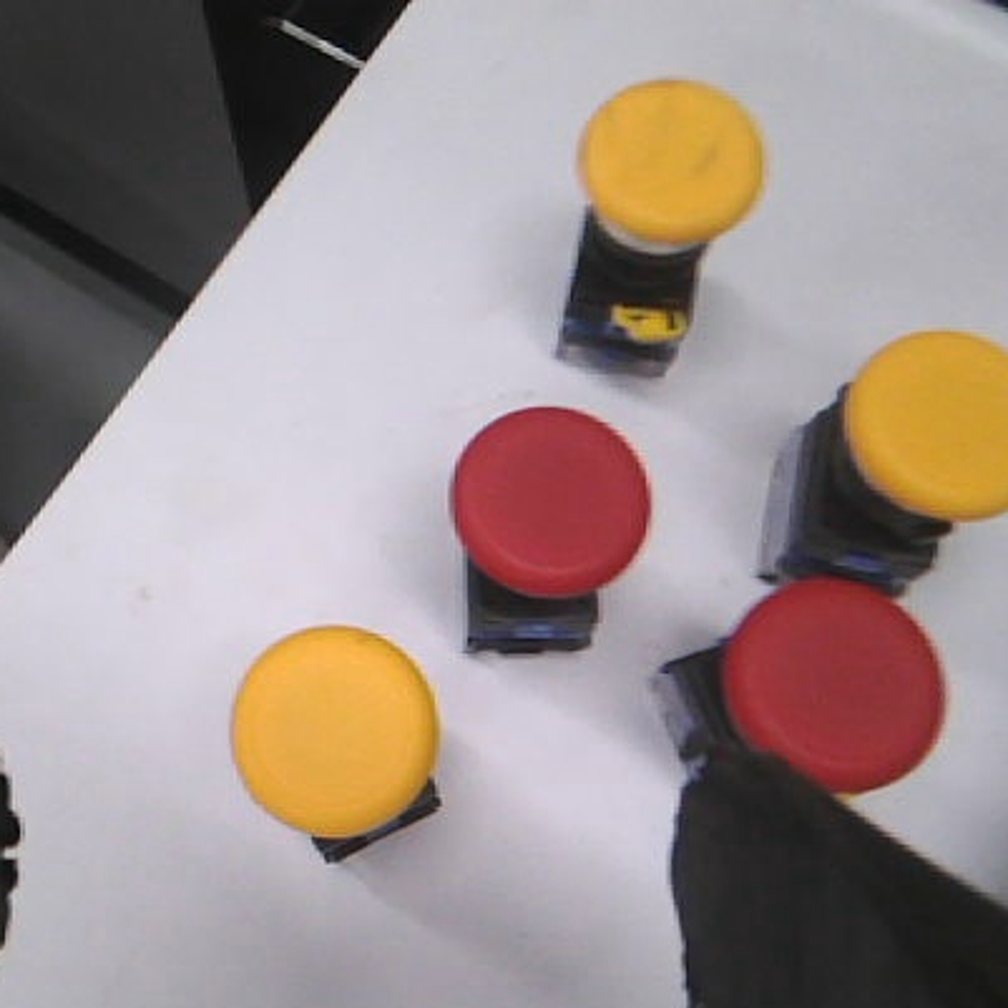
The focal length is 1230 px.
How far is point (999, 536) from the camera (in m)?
0.305
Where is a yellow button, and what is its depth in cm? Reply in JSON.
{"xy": [338, 730], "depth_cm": 22.4}
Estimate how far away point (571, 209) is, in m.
0.335
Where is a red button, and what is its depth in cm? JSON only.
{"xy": [551, 488], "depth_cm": 23.5}
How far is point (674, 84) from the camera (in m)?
0.259
